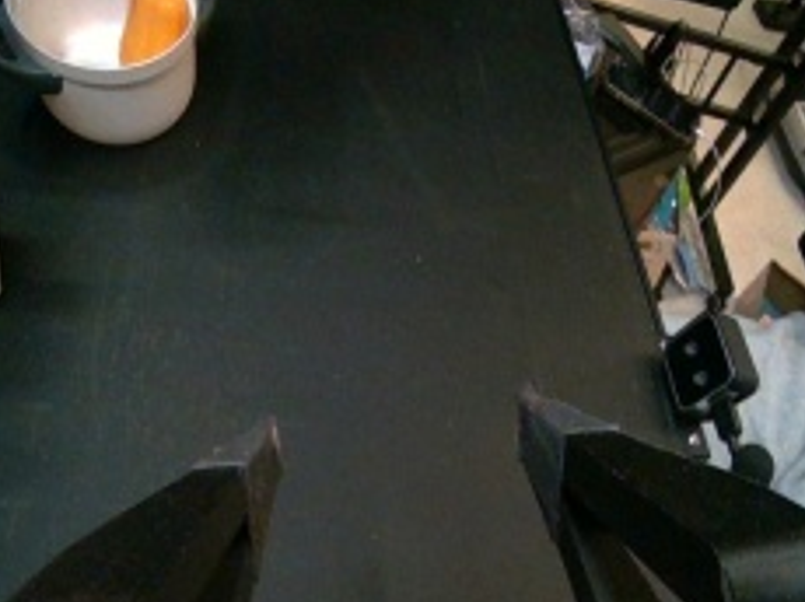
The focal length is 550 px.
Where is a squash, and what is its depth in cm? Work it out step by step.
Position in the image: (155, 15)
Endpoints: (129, 16), (187, 26)
Span in the image = √((187 - 129)² + (26 - 16)²) = 59 px
Physical span ≈ 3.9 cm
Depth = focal length × physical span / span in the image = 550 × 3.9 / 59 = 36.4 cm
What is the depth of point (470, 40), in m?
0.525
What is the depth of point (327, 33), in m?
0.482
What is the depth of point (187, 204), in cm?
37.5
